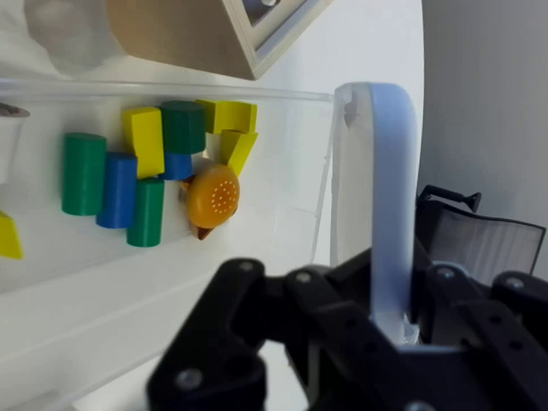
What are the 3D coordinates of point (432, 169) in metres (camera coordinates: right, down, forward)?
(1.138, -0.260, 2.909)

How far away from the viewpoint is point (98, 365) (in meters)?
0.448

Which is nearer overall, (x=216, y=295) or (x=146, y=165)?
(x=216, y=295)

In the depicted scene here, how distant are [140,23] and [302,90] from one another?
29.0 cm

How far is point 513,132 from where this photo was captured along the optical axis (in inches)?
98.55

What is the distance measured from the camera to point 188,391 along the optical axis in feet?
0.271

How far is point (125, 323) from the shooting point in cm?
45.8

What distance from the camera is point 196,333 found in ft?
0.329

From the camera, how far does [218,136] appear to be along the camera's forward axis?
484 millimetres

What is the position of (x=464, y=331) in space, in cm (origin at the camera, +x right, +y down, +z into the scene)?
(4.5, 3.0, 9.5)

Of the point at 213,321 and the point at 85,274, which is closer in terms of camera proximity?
the point at 213,321

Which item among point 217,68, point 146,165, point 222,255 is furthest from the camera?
point 222,255

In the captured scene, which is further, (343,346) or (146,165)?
(146,165)

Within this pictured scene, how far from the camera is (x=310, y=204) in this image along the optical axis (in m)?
0.687

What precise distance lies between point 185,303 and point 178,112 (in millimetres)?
241

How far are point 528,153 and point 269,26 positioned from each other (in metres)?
2.703

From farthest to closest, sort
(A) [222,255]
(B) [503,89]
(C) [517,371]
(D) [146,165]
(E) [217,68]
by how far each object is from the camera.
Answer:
1. (B) [503,89]
2. (A) [222,255]
3. (D) [146,165]
4. (E) [217,68]
5. (C) [517,371]

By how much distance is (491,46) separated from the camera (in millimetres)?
2440

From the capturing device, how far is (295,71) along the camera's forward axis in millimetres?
550

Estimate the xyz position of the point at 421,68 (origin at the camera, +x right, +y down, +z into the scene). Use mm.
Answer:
(316, -295, 874)

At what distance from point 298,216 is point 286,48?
0.383m

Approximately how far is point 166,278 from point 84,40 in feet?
0.868

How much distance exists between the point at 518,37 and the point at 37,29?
2729 millimetres
